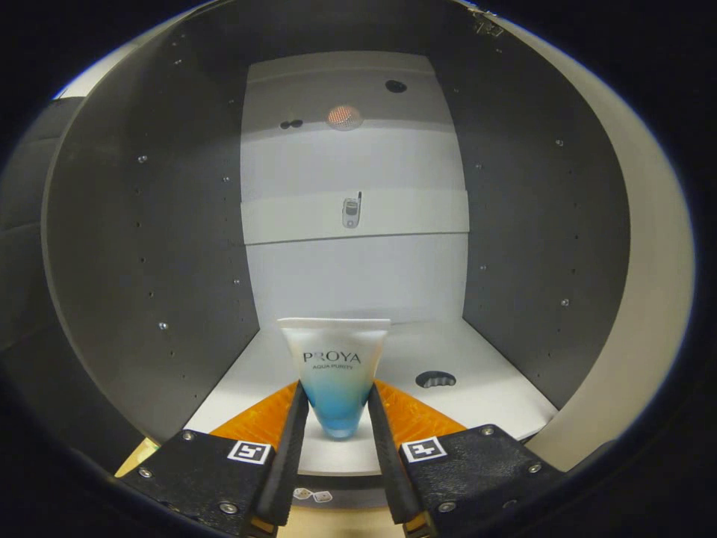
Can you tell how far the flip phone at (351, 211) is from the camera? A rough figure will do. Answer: Close to 34 cm.
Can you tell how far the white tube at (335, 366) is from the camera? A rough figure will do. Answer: Close to 11 cm.
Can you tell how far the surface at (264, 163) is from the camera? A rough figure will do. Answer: Close to 33 cm.
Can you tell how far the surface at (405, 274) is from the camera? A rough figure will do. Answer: Close to 36 cm.
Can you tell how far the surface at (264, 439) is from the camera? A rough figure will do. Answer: Close to 7 cm.
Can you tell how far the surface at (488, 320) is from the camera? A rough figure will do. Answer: Close to 30 cm.
